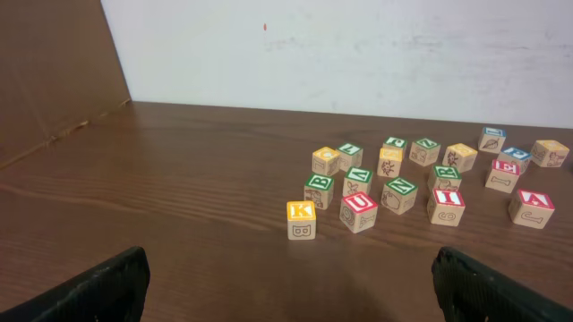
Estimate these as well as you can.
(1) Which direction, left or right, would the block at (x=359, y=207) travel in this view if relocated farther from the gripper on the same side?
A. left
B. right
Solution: B.
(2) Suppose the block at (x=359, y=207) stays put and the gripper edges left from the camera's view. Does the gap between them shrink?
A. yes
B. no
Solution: B.
